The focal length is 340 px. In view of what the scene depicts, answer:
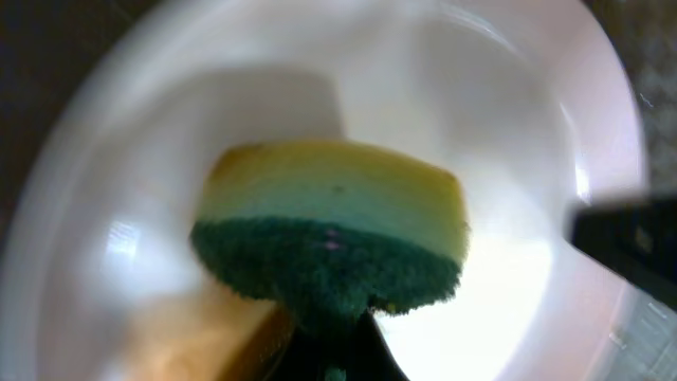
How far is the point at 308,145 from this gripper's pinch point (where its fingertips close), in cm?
4.8

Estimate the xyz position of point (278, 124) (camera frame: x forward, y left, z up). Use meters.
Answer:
(0.094, 0.017, 0.018)

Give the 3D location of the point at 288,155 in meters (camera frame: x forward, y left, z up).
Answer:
(0.096, 0.014, 0.010)

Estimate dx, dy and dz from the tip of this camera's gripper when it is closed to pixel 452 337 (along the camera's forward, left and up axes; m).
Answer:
(0.037, -0.045, -0.023)

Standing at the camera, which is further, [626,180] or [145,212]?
[626,180]

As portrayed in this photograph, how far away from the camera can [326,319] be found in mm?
79

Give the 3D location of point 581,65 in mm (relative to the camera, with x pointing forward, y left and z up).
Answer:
(132, -94, 49)

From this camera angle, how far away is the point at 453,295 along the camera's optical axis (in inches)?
4.98

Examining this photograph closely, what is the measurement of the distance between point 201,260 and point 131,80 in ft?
0.158

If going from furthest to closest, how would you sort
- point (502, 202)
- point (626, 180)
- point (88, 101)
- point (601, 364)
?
point (601, 364) → point (626, 180) → point (502, 202) → point (88, 101)

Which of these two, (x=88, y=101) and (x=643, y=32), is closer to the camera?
(x=88, y=101)

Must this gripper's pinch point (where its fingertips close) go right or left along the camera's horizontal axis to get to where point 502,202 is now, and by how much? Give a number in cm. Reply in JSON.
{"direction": "right", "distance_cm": 6.2}

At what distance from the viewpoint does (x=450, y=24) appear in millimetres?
106

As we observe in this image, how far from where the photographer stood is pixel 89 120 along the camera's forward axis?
0.079 m

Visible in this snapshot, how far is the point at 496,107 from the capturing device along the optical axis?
4.70 inches

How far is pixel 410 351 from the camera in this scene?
0.126 meters

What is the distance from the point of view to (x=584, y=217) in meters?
0.138

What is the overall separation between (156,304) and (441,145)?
97mm

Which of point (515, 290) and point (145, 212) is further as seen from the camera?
point (515, 290)

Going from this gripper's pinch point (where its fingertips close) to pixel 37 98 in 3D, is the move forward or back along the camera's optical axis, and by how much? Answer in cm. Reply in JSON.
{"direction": "back", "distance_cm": 2.0}

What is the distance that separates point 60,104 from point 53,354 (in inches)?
2.44

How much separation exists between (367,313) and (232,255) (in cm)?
3.8

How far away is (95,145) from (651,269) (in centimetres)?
17.5

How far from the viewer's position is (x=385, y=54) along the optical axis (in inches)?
3.96

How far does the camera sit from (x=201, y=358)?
0.330ft

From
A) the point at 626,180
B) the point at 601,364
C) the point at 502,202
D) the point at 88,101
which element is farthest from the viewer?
the point at 601,364
